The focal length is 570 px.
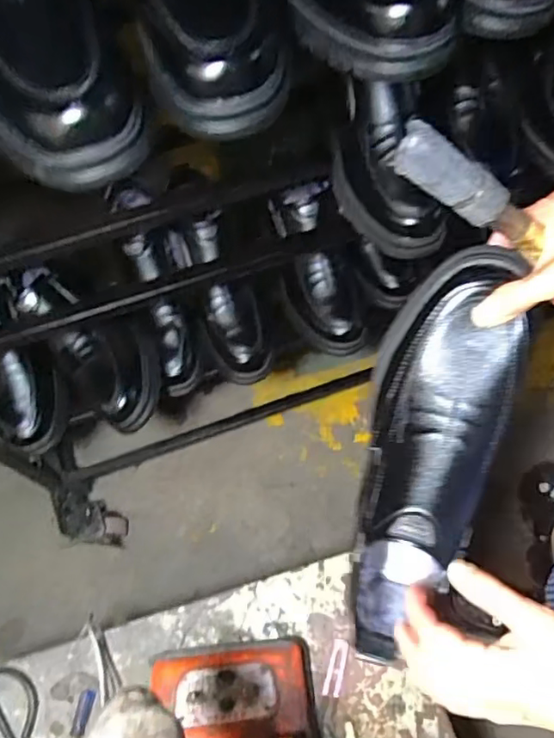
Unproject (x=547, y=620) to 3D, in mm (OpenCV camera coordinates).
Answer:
(152, 143, 289)

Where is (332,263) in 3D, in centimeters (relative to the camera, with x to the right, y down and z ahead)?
(8.6, -13.8, 87.5)

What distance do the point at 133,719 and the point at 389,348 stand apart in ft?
1.01

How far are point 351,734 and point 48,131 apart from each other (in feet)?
2.19

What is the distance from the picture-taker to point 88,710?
62.6 centimetres

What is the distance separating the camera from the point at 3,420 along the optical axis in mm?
816

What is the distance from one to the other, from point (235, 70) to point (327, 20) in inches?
4.12

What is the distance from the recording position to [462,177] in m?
0.34

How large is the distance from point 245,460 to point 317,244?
56.4 centimetres

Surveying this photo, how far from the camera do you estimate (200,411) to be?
1.22 meters

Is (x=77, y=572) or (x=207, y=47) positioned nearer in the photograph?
(x=207, y=47)

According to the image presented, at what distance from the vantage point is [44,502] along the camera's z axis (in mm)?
1119

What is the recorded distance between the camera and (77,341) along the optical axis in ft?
2.55

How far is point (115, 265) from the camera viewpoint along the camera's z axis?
3.132 feet

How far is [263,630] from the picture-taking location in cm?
67.1

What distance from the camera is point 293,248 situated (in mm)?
725

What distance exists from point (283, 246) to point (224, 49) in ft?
1.08

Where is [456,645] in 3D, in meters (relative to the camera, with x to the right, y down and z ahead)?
(0.107, 0.166, 0.307)

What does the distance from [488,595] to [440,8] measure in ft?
1.29
